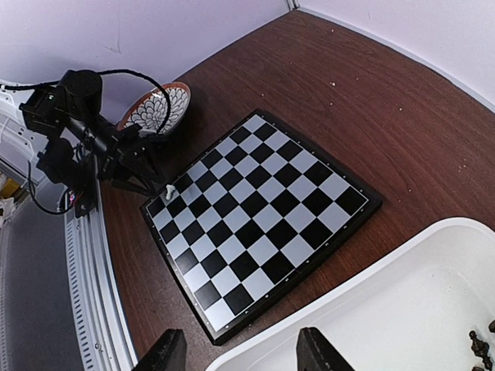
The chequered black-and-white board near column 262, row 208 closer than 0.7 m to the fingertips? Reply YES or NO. YES
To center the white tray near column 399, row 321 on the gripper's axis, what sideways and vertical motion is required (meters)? 0.18 m to the right, 0.15 m down
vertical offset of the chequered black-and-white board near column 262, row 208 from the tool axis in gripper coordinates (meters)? 0.08 m down
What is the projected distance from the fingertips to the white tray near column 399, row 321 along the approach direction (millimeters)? 115 mm
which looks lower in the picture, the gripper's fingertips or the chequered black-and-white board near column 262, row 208 the gripper's fingertips
